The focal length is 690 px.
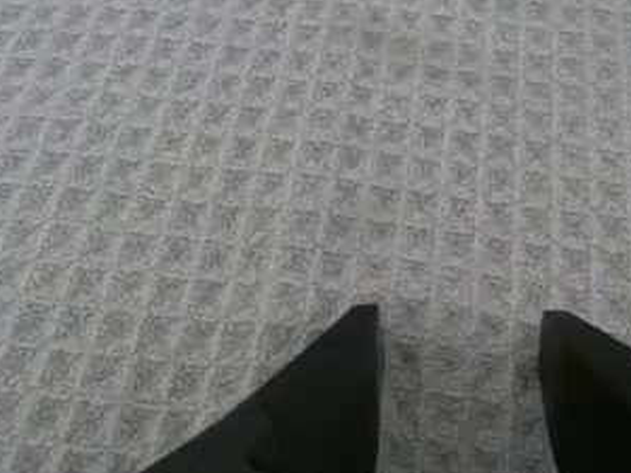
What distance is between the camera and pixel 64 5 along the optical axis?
0.150 meters

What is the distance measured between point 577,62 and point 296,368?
0.091 m

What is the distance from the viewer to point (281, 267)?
0.386 feet

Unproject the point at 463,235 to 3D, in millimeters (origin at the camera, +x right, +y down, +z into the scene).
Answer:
(26, 0, 118)

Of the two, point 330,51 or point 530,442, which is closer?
point 530,442

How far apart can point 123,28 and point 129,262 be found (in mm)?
54

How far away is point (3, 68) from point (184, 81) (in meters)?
0.036

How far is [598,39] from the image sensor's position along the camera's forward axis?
5.42 inches

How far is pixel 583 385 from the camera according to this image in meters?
0.085

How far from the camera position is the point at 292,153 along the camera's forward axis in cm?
12.9

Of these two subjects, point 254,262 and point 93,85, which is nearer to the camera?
point 254,262

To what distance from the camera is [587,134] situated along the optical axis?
0.127 meters

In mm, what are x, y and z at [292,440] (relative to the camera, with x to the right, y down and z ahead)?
(-2, 20, 67)

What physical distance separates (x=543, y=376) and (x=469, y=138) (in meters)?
0.047

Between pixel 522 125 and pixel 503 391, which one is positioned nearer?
pixel 503 391

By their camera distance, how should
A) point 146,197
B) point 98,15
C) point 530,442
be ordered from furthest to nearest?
1. point 98,15
2. point 146,197
3. point 530,442

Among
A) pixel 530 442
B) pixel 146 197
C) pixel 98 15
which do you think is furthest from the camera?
pixel 98 15

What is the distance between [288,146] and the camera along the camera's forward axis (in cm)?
12.9

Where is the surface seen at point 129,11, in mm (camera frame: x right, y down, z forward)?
(-38, -47, 148)

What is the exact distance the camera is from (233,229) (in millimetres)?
122

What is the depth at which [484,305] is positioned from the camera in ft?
0.368

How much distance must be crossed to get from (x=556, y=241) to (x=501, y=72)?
0.127 feet
